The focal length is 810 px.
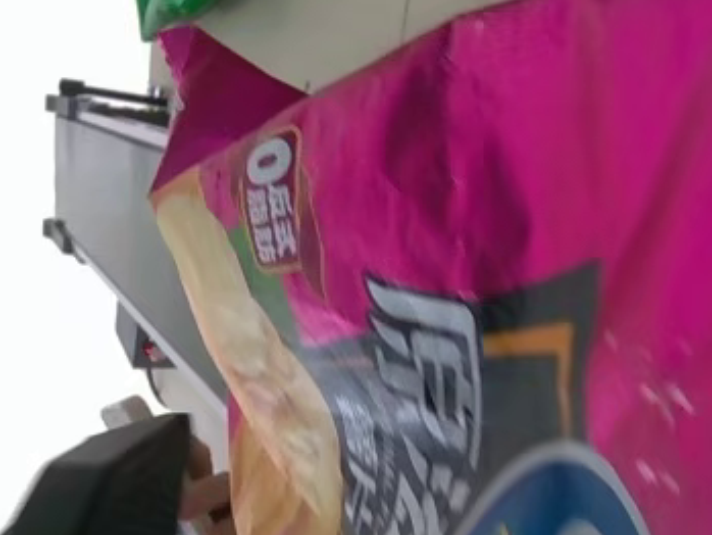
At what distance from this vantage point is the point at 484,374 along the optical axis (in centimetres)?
8.0

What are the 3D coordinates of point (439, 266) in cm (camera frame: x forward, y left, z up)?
(8.4, -0.9, 0.0)

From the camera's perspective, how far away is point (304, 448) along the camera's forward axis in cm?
13.0

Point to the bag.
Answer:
(619, 376)

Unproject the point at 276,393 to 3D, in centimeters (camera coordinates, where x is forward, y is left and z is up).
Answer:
(13.5, 1.4, -2.2)

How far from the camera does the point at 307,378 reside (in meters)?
0.124

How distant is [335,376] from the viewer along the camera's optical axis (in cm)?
11.5

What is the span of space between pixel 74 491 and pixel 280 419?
6.6cm

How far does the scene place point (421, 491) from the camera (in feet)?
0.314

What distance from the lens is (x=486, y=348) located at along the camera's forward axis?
7.9cm

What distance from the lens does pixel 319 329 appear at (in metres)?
0.117

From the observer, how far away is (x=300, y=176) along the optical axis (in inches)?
4.54
